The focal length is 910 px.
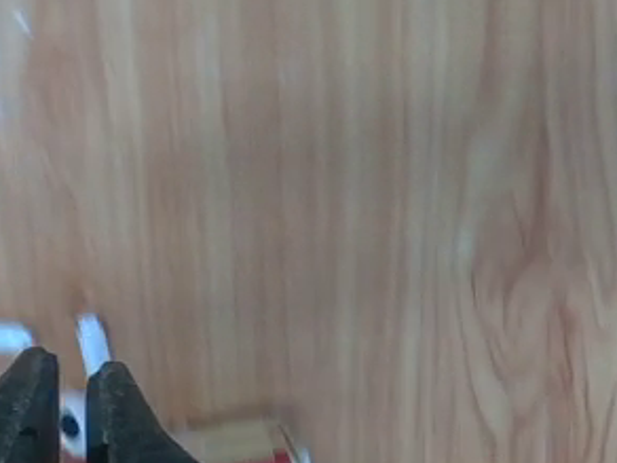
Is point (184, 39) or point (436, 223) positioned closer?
point (184, 39)

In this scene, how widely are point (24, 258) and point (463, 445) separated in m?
0.118

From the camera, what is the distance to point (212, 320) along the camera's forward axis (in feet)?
0.692

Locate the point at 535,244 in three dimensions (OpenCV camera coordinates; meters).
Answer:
(0.050, 0.003, 0.222)

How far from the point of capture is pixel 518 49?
0.675ft

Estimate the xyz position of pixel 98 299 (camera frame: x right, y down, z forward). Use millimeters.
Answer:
(-48, 15, 203)

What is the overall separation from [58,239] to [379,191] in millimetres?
72

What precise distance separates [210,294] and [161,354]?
0.061 feet

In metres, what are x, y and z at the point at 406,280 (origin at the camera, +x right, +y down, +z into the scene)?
(0.021, 0.011, 0.218)

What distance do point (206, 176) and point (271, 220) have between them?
0.060ft

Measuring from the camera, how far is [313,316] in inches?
8.51

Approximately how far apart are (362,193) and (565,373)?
2.78 inches

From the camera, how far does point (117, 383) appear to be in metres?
0.127

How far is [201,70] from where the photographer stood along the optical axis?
19.2 cm

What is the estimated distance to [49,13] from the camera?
0.180m

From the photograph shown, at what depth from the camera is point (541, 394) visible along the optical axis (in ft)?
0.775

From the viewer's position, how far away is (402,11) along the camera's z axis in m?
0.197

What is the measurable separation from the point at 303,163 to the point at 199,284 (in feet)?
0.117

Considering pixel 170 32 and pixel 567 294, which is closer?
pixel 170 32

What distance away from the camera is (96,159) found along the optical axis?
19.3 centimetres

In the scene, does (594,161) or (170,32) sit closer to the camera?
(170,32)
